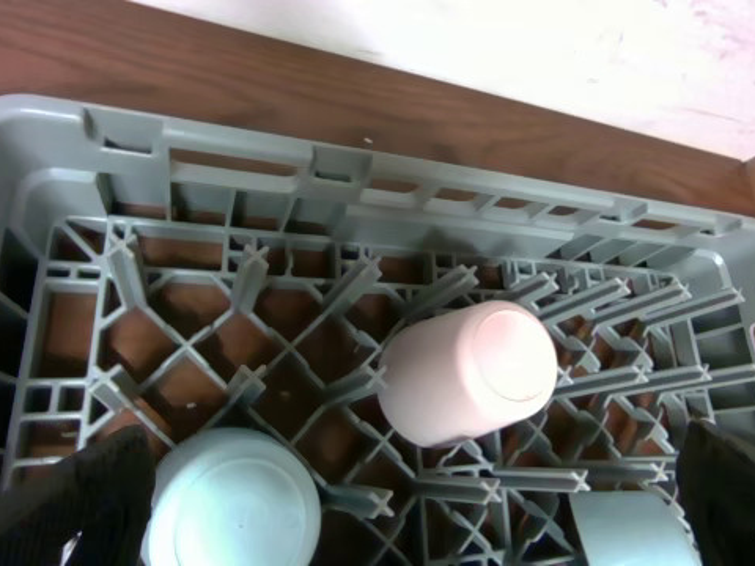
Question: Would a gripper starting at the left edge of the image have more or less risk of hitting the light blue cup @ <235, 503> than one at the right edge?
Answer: More.

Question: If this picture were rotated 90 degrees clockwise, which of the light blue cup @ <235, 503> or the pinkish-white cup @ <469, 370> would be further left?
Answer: The light blue cup.

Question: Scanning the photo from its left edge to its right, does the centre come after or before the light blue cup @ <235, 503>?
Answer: After.

